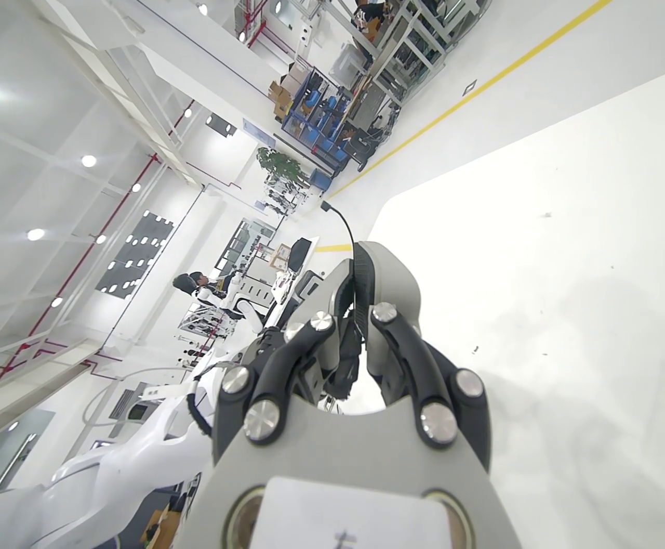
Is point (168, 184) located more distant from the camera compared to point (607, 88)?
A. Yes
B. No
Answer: A
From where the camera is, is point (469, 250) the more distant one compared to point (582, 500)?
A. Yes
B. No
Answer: A
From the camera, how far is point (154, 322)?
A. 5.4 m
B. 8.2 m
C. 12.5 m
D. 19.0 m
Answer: A
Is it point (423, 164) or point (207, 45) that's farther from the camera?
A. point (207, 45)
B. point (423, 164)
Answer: A
